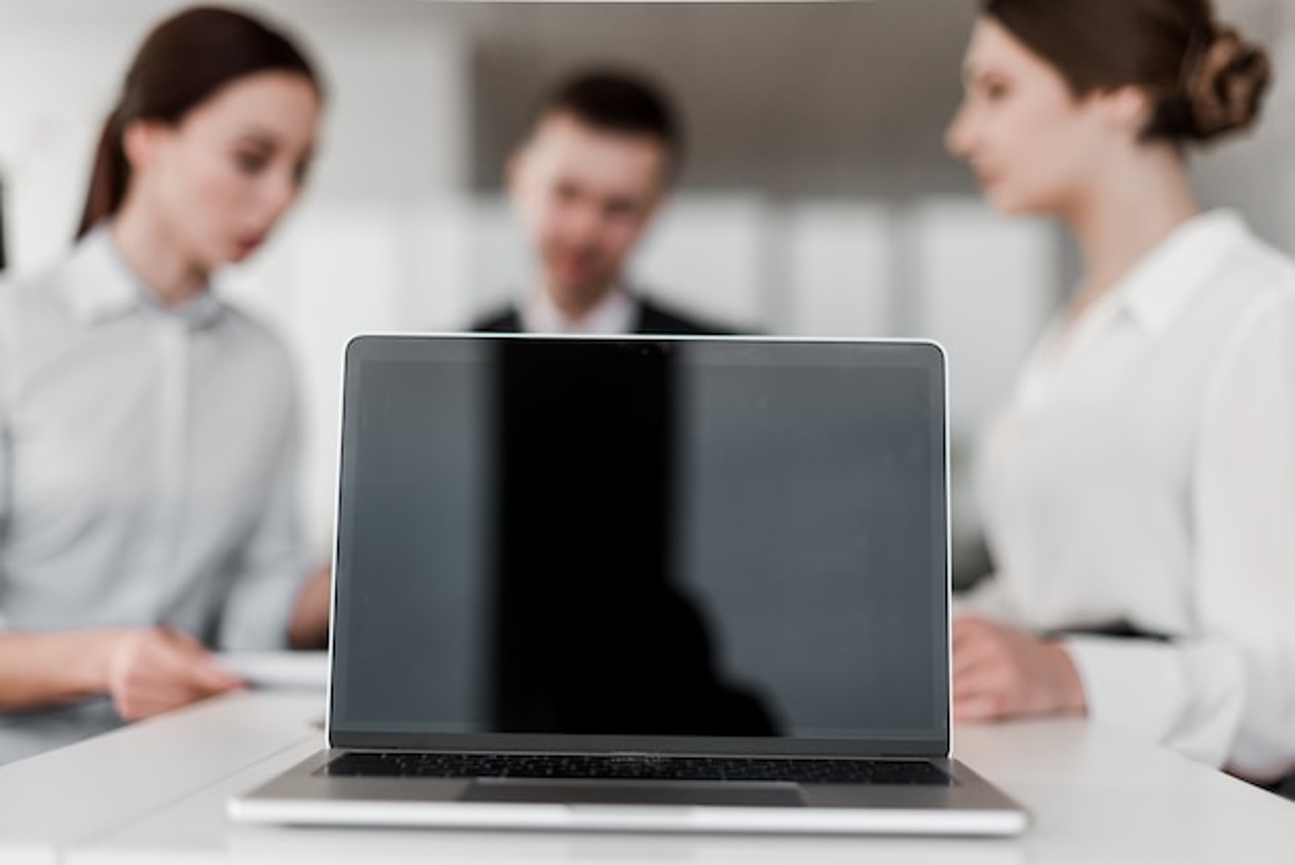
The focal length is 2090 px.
**Question:** Which is closer: the laptop, the paper on desk?
**Answer:** The laptop.

**Question:** how wide the laptop is? (in centimetres) Roughly is fine.
**Answer:** 34 cm.

**Question:** How far into the scene is the laptop keyboard, counting from the camera? (in centimetres) Roughly is fine.
**Answer:** 112 cm.

**Question:** Quick check: how far is the paper on desk @ (280, 669) from the laptop @ (638, 590)? (in centimetres) Roughly is fine.
**Answer:** 51 cm.

**Question:** Actual length of the laptop keyboard, please. (in centimetres) Roughly is fine.
**Answer:** 34 cm.

